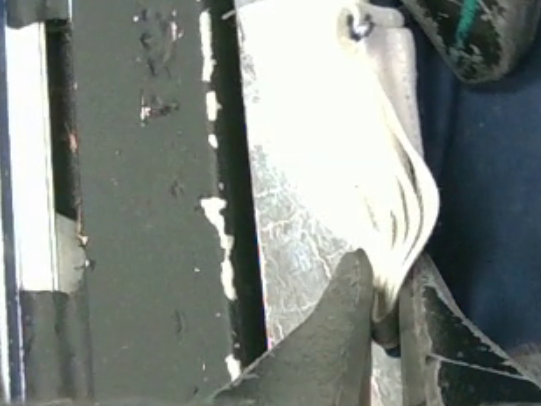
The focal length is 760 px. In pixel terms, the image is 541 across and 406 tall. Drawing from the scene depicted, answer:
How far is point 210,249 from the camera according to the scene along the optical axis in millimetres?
181

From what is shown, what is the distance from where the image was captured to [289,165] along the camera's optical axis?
0.570 feet

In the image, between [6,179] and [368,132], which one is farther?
[6,179]

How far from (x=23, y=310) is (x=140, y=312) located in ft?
0.11

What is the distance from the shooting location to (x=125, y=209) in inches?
7.55

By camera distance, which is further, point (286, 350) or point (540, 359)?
point (540, 359)

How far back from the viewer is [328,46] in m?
0.15

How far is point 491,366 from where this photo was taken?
8.7cm

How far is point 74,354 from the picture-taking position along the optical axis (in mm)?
194

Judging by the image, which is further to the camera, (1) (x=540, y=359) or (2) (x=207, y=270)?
(2) (x=207, y=270)

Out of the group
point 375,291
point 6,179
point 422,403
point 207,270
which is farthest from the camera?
point 6,179

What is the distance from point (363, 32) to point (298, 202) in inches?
1.72

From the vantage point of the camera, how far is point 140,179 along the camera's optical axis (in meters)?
0.19

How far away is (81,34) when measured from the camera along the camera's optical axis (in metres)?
0.20

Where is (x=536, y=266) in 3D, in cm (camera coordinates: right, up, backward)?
(5.2, -1.3, -14.3)

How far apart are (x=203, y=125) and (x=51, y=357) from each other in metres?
0.07

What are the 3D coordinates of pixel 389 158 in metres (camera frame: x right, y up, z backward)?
(0.023, 0.009, -0.144)

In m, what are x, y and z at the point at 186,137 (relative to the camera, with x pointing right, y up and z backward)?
(-0.019, 0.016, -0.187)

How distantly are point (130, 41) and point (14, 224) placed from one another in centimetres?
5.5

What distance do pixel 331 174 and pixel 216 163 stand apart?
0.04 m

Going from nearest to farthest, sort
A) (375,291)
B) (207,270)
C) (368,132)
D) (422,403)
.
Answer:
(422,403)
(375,291)
(368,132)
(207,270)

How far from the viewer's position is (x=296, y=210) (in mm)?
173
